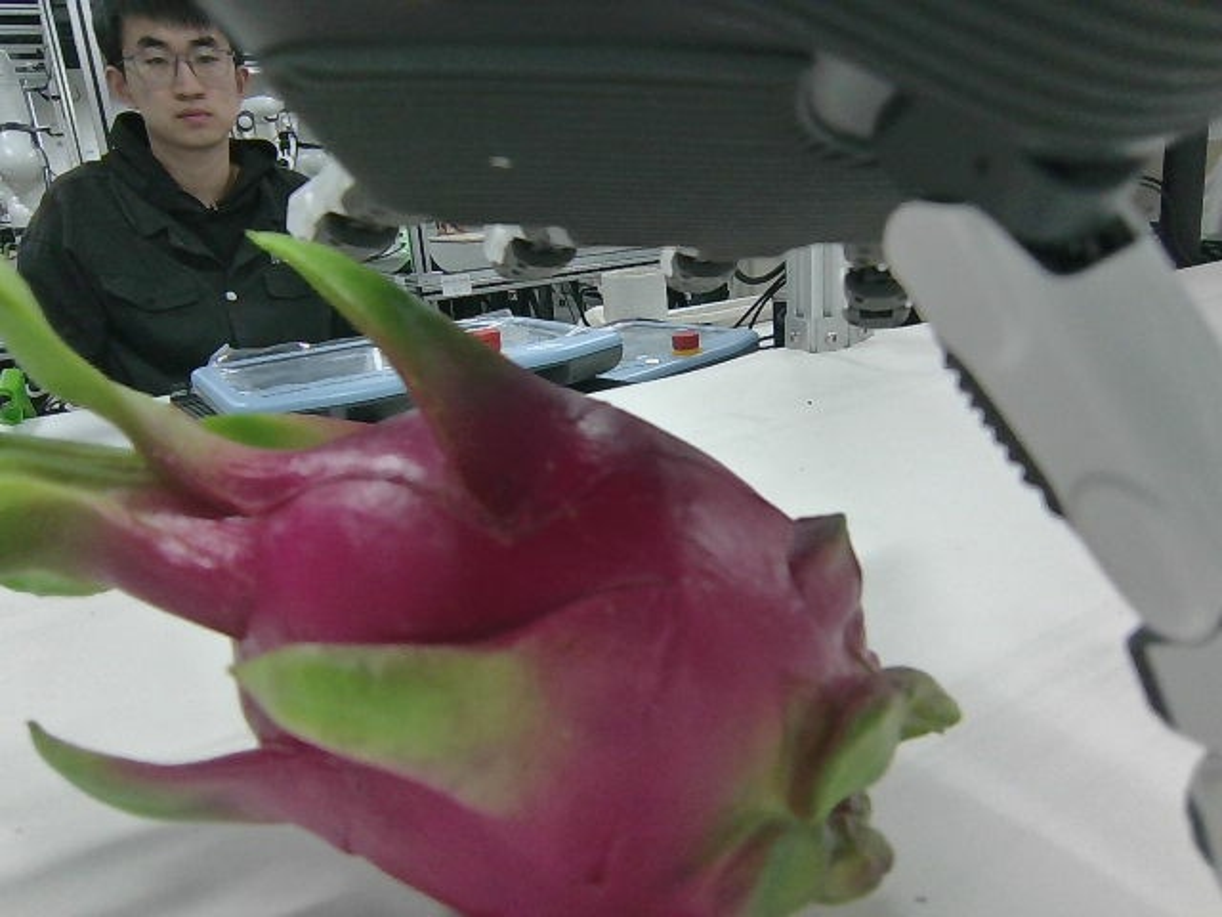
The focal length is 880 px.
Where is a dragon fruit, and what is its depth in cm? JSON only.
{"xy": [554, 677], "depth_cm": 13.0}
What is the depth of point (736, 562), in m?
0.146
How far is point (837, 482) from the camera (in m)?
0.404
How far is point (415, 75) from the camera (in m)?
0.081
